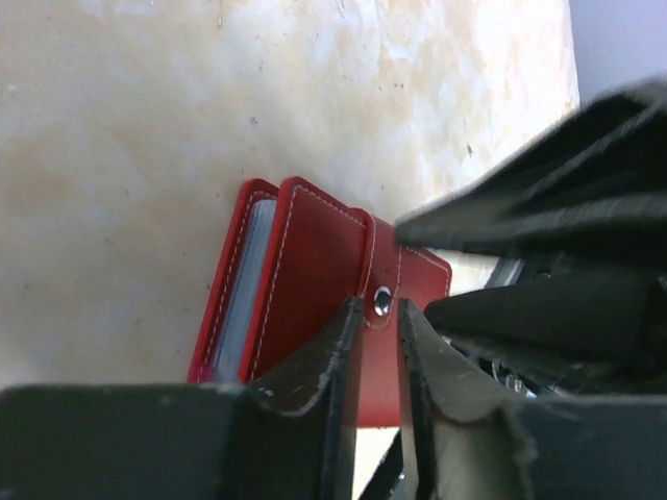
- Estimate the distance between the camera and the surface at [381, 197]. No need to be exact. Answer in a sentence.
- The depth is 8 inches.
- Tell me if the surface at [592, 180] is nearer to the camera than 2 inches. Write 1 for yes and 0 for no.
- 0
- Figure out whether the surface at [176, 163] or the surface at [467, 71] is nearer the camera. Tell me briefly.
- Should be the surface at [176, 163].
